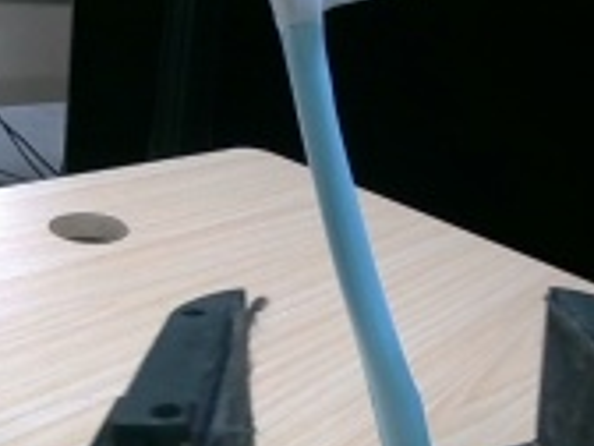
measured depth of the spot at column 58, row 373 = 0.346 m.
the spot at column 76, row 238 distance to camera = 0.482 m.
the spot at column 426, row 164 camera distance = 1.251 m.
closest to lens, the spot at column 472, row 146 or the spot at column 164, row 253 = The spot at column 164, row 253.
depth at the spot at column 107, row 260 = 0.460 m.
depth to the spot at column 19, row 320 = 0.383 m.
straight-line distance the spot at column 164, row 253 to the spot at column 107, row 260 = 0.037 m.
real distance the spot at column 19, row 320 to the spot at column 426, row 164 = 0.946 m.
